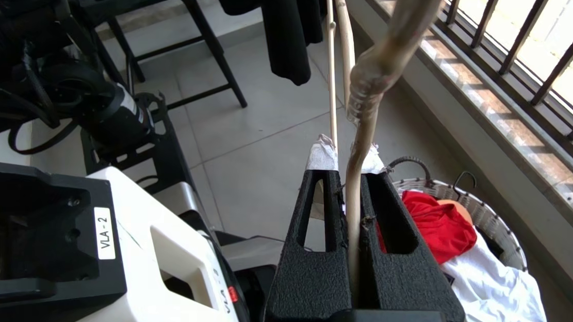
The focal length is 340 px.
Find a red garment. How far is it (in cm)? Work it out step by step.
Pixel: (446, 229)
Edges: (425, 193), (460, 254)
Apparent span = √((460 − 425)² + (254 − 193)²) = 70 px
Actual span ≈ 13.9 cm
Distance = focal length × actual span / apparent span = 340 × 13.9 / 70 = 67.5 cm
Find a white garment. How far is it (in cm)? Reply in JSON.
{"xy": [496, 290], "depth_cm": 62.2}
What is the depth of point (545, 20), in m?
0.79
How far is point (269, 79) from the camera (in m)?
1.47
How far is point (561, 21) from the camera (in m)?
0.76
